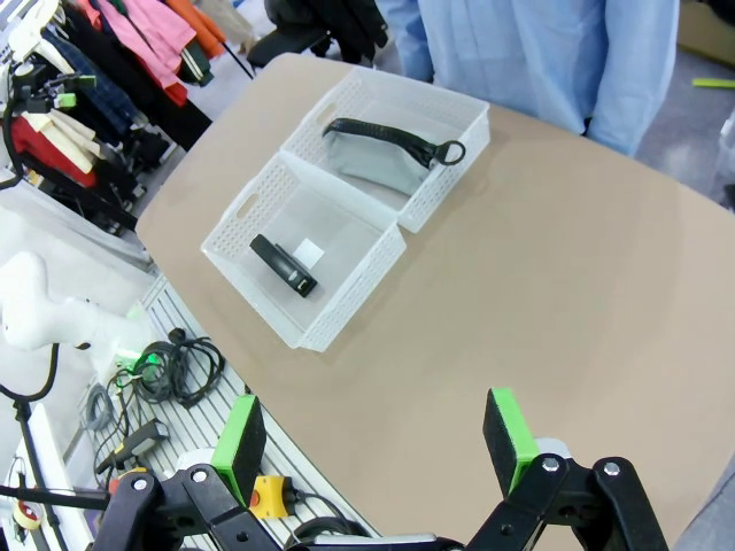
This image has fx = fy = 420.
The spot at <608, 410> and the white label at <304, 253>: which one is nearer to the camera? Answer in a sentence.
Measured from the camera, the closer of the spot at <608, 410> and the white label at <304, 253> is the spot at <608, 410>.

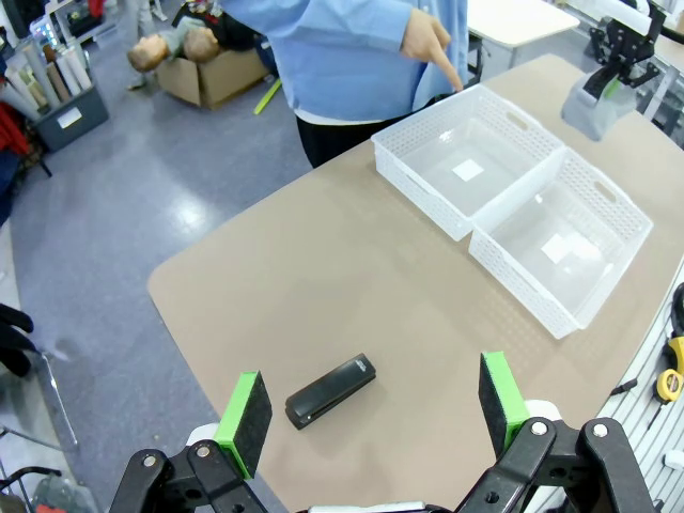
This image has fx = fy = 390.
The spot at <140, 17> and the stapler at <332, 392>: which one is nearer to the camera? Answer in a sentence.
Measured from the camera, the closer of the spot at <140, 17> and the stapler at <332, 392> is the stapler at <332, 392>.

